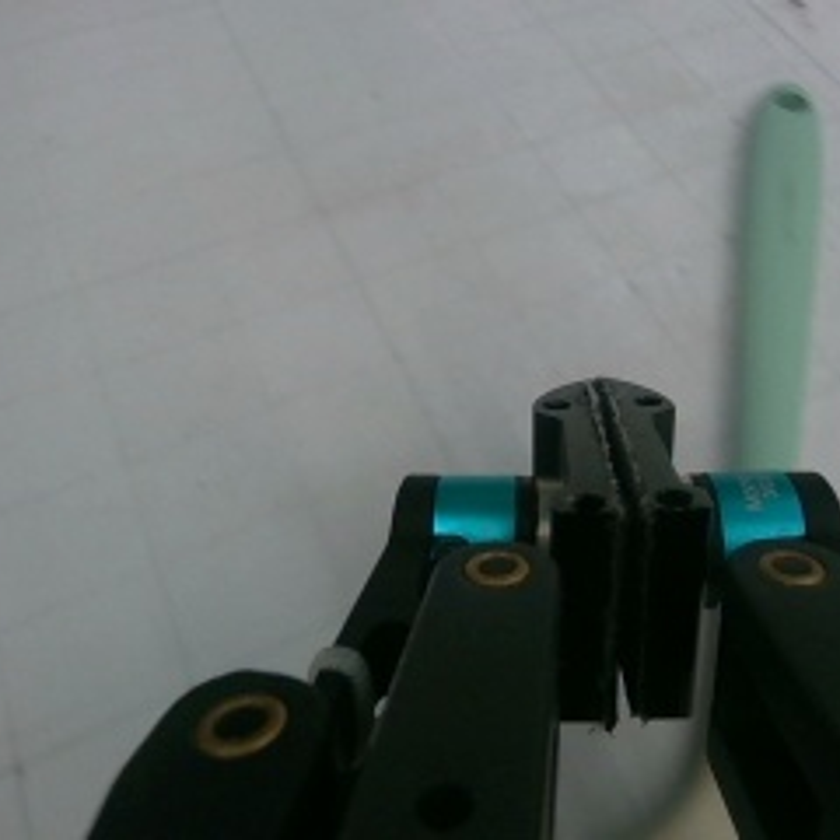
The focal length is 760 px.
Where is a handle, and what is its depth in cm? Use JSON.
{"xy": [782, 264], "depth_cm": 15.3}
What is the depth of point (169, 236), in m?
0.149
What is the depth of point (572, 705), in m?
0.079
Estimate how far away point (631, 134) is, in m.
0.170
